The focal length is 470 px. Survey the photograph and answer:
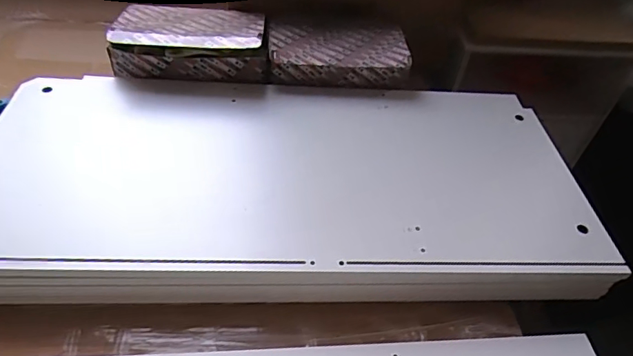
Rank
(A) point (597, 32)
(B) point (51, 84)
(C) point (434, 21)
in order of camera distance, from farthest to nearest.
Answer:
(A) point (597, 32)
(C) point (434, 21)
(B) point (51, 84)

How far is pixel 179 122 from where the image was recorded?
716 mm

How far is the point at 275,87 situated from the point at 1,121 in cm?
39.0

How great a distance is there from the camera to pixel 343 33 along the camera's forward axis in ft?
2.690

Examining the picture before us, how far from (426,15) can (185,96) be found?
1.570 ft

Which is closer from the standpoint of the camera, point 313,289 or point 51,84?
point 313,289

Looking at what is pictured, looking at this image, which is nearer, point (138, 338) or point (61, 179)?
point (138, 338)

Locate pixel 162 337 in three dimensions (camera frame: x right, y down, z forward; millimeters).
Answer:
(-170, 175, 522)

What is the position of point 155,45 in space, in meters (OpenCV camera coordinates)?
(-0.240, -0.197, 0.705)

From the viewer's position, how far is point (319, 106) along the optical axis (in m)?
0.753

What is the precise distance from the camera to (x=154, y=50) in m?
0.719

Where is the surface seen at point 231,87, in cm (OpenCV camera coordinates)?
(-13.8, -14.6, 76.5)

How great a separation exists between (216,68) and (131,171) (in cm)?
20.9

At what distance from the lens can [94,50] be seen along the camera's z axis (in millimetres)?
879

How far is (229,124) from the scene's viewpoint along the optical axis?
2.391 ft

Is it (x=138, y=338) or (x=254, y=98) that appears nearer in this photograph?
(x=138, y=338)

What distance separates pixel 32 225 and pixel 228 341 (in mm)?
276

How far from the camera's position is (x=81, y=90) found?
2.331 feet

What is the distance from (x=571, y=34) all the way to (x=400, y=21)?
0.468m

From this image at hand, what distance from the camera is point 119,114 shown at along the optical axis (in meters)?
0.696

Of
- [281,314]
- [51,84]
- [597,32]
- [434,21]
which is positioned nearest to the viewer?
[281,314]

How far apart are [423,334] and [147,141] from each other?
0.459 m

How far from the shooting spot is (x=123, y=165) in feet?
2.165
